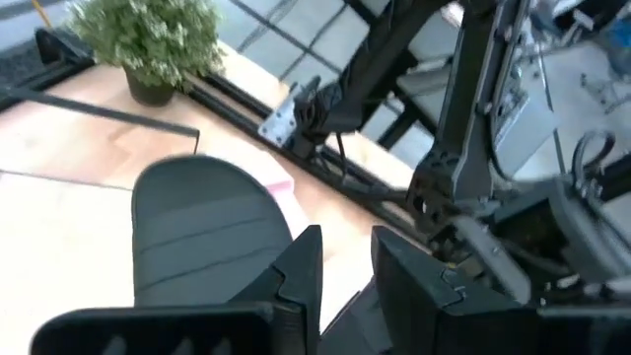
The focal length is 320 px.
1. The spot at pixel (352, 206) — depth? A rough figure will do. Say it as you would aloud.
fifty-nine centimetres
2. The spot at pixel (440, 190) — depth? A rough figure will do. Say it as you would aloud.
twenty-nine centimetres
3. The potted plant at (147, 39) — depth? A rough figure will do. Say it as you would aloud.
thirty-nine centimetres
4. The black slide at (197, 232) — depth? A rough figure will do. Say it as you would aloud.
nineteen centimetres
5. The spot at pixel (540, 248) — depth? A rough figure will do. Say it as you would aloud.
twenty-two centimetres
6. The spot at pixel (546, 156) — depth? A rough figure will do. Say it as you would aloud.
three hundred eight centimetres
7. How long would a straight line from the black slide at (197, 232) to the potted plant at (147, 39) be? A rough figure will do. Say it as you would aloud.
thirty-one centimetres
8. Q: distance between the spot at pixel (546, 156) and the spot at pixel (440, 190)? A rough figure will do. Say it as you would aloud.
three hundred fifty-one centimetres
